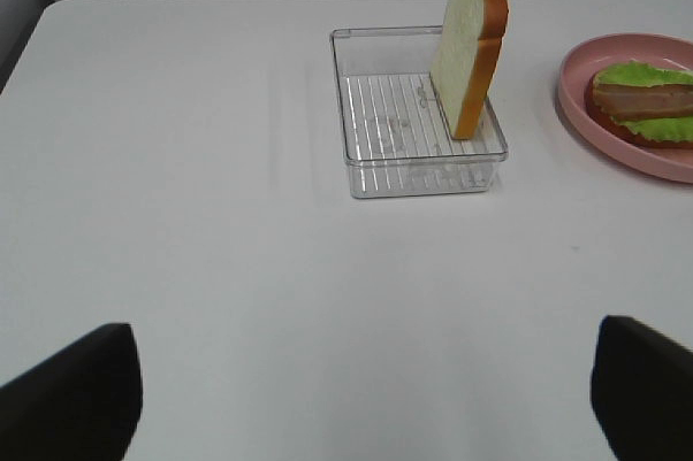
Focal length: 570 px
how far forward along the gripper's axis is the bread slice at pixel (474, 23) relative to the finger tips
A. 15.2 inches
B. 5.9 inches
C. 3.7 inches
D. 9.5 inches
A.

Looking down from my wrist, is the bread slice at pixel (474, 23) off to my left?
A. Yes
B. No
B.

